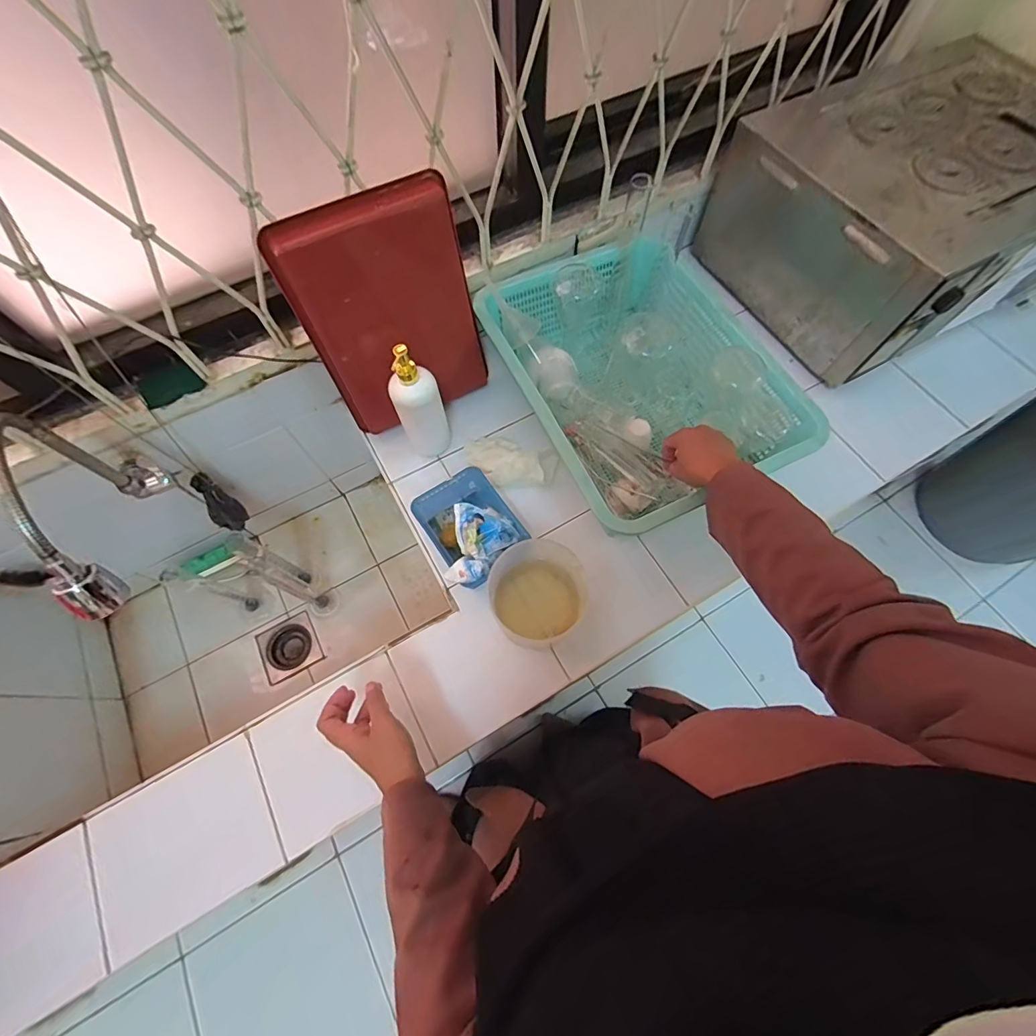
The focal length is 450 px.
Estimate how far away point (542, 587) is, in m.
0.569
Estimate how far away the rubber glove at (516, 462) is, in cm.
71.9
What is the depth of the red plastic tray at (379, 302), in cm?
64.8
